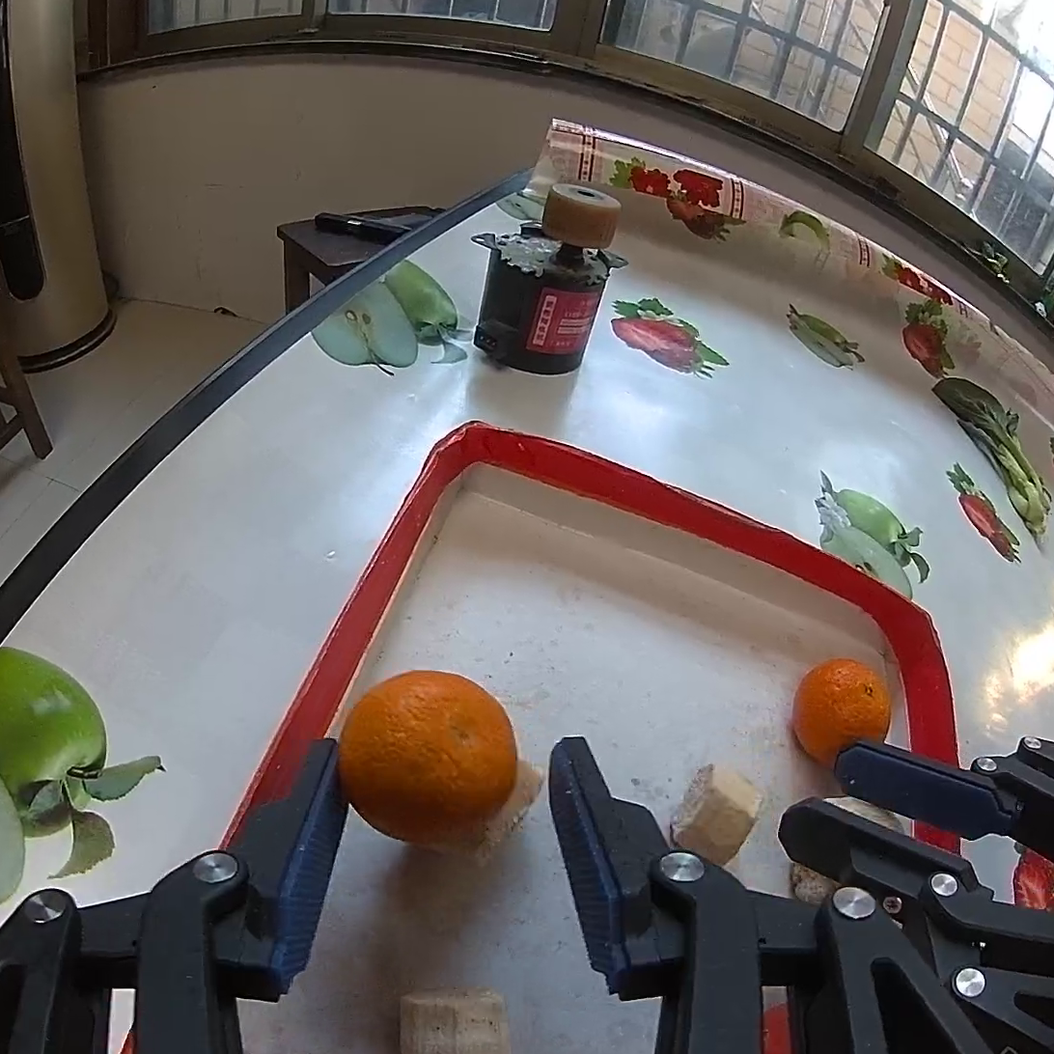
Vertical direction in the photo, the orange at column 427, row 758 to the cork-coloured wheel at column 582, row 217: up.
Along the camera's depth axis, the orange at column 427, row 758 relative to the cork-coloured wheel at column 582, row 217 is closer.
